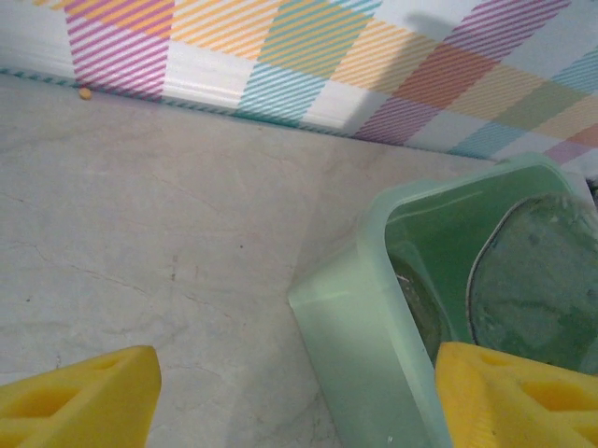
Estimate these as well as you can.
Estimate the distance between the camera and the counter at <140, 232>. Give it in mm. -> 357 mm
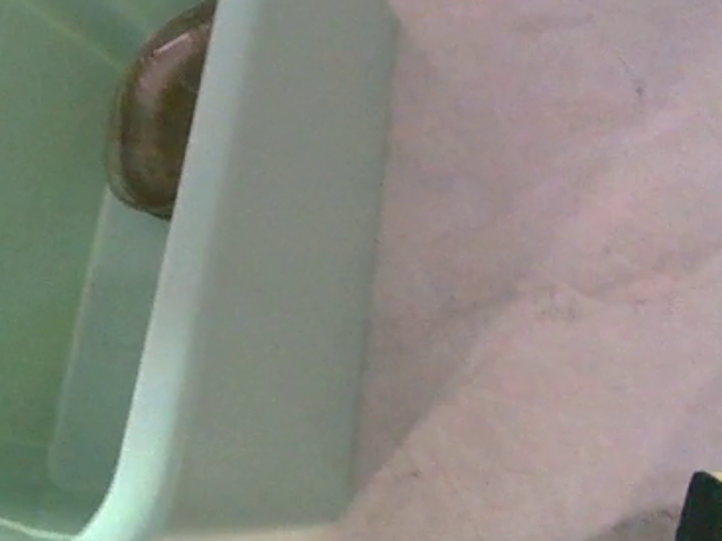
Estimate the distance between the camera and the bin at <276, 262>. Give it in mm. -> 290 mm
